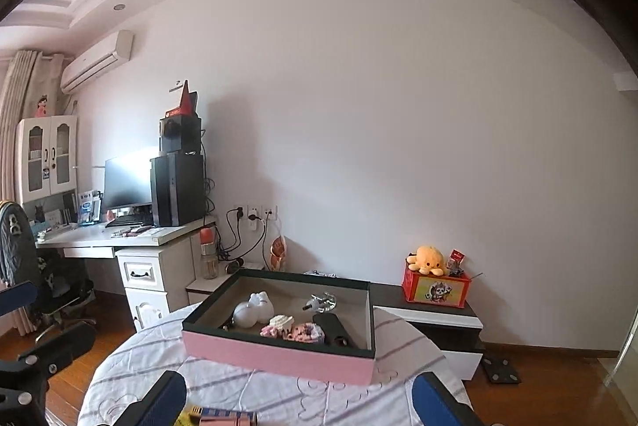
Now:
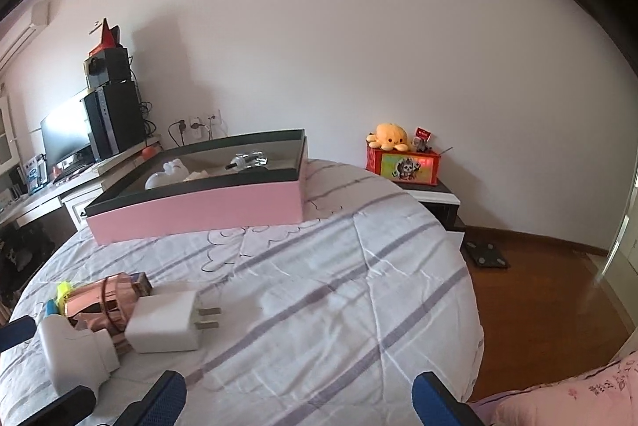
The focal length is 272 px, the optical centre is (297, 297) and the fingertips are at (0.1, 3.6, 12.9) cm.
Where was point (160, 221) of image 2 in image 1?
[253, 358]
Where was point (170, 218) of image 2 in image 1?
[263, 359]
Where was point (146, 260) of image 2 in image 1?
[245, 393]
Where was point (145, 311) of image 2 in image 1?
out of view
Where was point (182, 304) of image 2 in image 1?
out of view
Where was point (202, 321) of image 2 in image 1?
out of view
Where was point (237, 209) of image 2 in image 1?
[321, 368]
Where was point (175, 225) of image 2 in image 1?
[266, 365]
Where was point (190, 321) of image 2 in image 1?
out of view
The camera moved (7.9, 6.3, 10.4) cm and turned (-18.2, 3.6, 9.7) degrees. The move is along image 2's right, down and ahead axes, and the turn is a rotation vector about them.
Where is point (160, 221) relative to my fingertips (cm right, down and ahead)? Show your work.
In image 1: (253, 358)
Lens distortion: too large to triangulate
Depth by eye ≈ 26.7 cm
Right of the camera ≈ -15.2 cm
Down from the camera ≈ -8.5 cm
From the fingertips = (right, down, depth) - fingertips = (-15.2, -8.5, 26.7) - (0.1, 3.6, 12.9) = (-15.3, -12.1, 13.8) cm
Between the fingers? no
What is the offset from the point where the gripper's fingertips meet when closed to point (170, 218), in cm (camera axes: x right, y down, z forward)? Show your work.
In image 1: (263, 359)
Lens distortion: too large to triangulate
Depth by eye ≈ 26.5 cm
Right of the camera ≈ -13.8 cm
Down from the camera ≈ -8.7 cm
From the fingertips = (right, down, depth) - fingertips = (-13.8, -8.7, 26.5) - (0.1, 3.6, 12.9) = (-13.9, -12.3, 13.6) cm
Between the fingers? no
